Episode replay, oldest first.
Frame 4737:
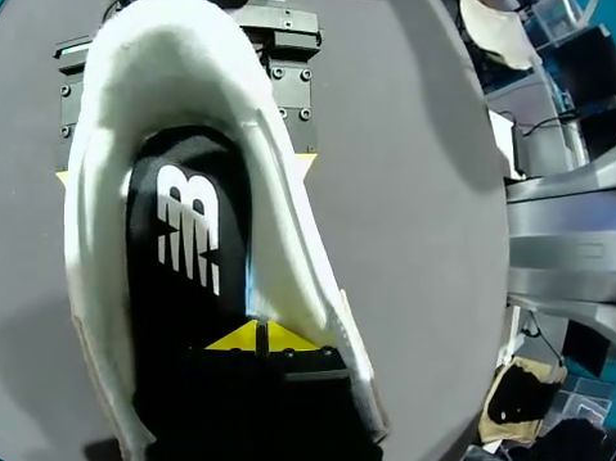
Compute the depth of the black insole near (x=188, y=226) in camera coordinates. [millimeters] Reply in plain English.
Close to 110 mm.
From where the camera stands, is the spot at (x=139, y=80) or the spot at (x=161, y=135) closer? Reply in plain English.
The spot at (x=139, y=80) is nearer.
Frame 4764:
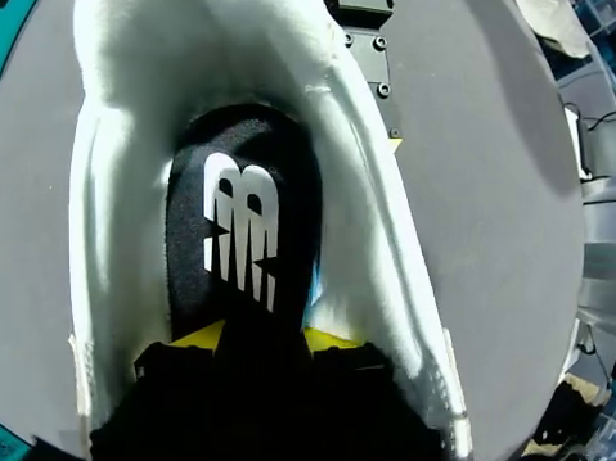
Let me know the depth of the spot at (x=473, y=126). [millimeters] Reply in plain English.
157 mm or so.
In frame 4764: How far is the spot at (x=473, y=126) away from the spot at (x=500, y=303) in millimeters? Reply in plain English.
approx 128 mm
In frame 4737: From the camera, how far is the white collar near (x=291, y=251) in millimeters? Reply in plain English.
Its depth is about 85 mm.
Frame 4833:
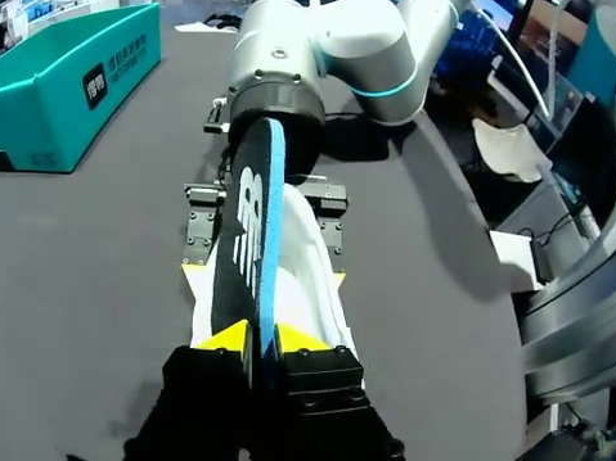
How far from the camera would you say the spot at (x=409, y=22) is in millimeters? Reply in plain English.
It's 271 mm away.
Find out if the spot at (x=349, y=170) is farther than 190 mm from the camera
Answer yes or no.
yes
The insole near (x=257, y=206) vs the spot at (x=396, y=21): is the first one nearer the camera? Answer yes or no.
yes
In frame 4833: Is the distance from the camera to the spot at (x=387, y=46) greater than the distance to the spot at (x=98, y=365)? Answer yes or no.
yes
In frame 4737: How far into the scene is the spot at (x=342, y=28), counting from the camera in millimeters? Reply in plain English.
199 mm or so.
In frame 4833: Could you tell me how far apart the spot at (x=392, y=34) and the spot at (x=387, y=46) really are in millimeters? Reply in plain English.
I'd say 17 mm.
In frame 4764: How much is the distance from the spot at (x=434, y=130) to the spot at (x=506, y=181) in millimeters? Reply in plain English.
About 74 mm, straight-line.
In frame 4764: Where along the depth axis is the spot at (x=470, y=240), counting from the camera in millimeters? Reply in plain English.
155 mm.
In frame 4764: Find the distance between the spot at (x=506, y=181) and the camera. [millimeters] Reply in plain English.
I'd say 161 mm.
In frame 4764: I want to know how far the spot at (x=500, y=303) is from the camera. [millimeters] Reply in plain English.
160 mm.
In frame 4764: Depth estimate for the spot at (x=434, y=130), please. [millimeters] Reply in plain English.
Depth: 152 mm.
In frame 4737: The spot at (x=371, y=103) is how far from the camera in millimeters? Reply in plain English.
I'd estimate 203 mm.
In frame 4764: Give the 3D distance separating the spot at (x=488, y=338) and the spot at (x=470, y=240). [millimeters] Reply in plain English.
Around 79 mm.
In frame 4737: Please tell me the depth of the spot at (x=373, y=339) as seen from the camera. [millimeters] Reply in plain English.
That's 196 mm.
